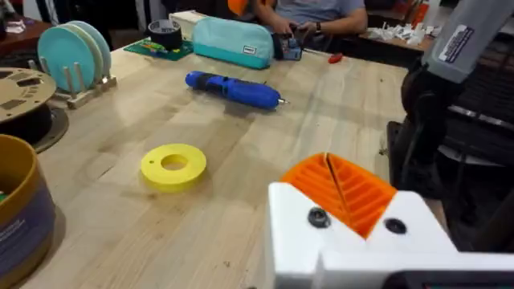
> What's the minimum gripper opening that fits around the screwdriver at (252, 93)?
4.3 cm
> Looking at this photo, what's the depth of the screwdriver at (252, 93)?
57.1 cm
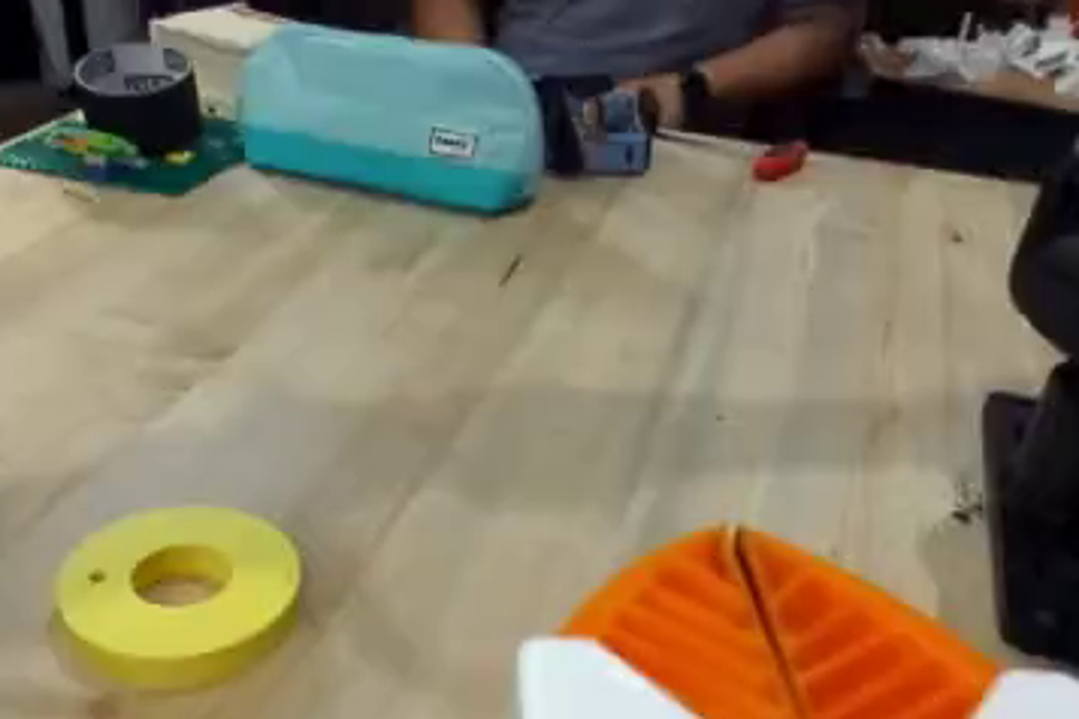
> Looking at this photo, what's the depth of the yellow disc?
38.3 cm
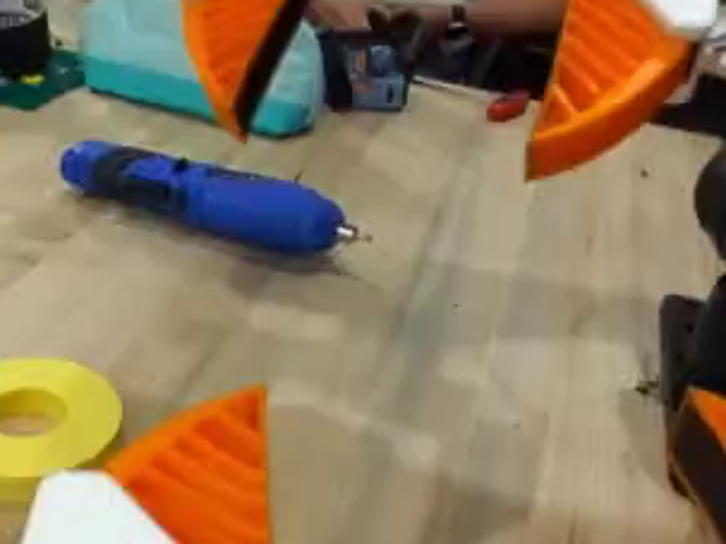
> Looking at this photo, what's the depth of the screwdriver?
57.0 cm
